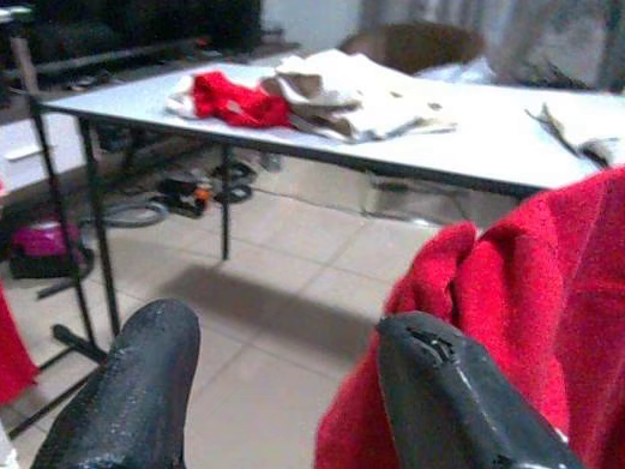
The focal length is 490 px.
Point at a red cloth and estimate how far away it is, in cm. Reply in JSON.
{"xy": [236, 104], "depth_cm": 89.9}
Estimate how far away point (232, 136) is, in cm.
86.0
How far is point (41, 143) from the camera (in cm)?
104.2
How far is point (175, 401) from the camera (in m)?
0.07
